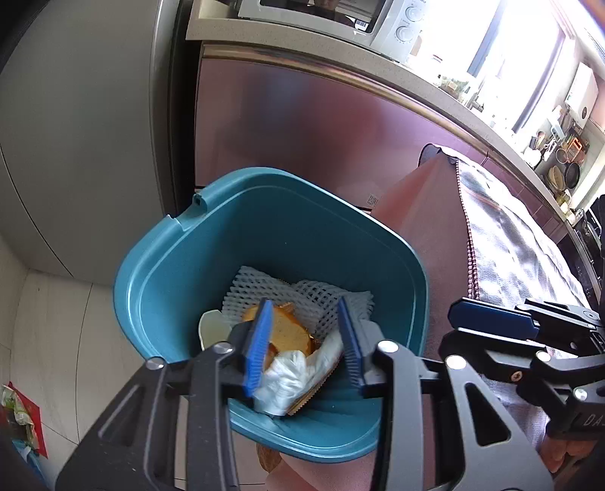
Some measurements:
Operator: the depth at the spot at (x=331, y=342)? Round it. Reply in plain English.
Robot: The depth is 21 centimeters.
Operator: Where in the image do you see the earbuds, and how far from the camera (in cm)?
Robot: I'd need a view that shows the earbuds, and this one doesn't.
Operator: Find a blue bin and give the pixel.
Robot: (x=159, y=287)
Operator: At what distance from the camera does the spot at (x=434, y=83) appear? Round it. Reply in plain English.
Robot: About 74 centimeters from the camera.
